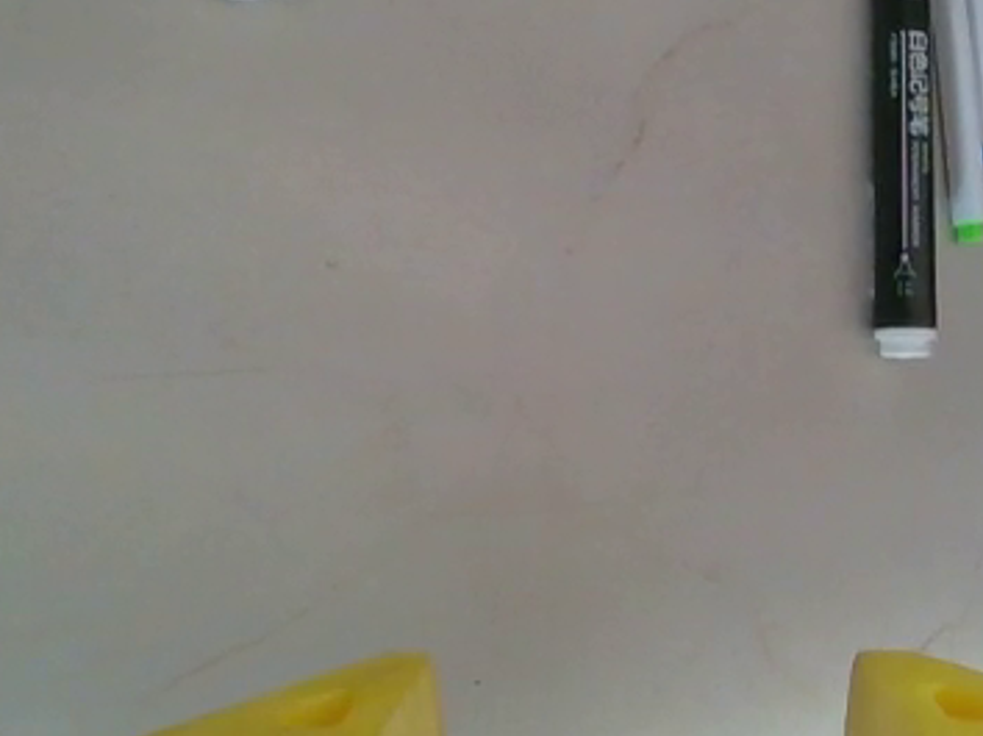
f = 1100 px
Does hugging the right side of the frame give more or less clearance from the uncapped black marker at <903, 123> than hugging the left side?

Less

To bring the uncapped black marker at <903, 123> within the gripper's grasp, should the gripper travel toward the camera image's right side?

Yes

